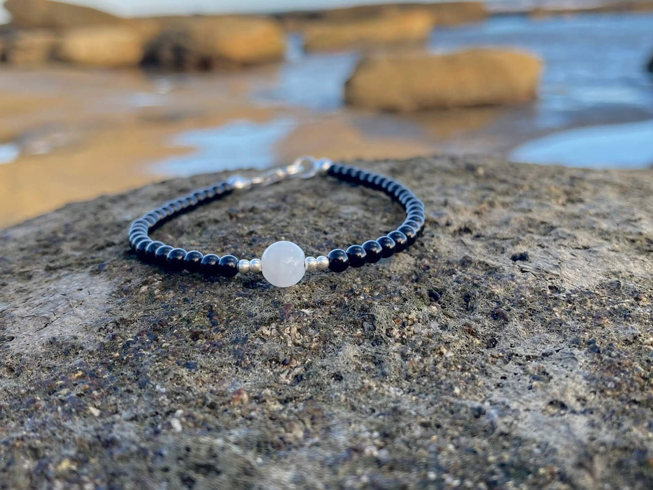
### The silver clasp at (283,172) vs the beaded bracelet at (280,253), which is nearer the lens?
The beaded bracelet

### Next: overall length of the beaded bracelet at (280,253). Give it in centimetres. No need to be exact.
Around 6cm

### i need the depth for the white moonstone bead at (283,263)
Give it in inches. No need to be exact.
Around 7in

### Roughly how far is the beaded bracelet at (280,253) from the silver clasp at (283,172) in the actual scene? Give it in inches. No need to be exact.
Around 2in

